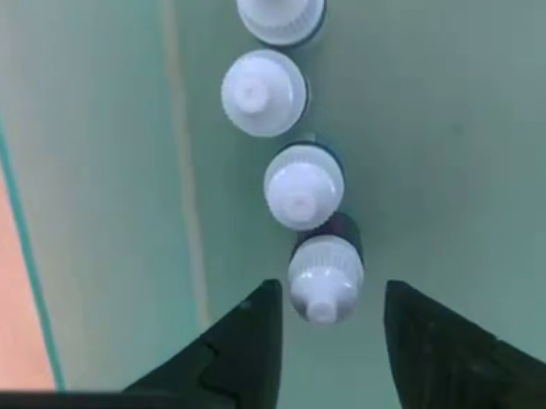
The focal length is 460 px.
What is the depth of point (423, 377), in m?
0.08
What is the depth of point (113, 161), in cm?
13.6
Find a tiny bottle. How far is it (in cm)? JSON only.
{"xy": [303, 175], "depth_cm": 9.0}
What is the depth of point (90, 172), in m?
0.14
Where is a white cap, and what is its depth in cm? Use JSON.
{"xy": [263, 87], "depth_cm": 8.4}
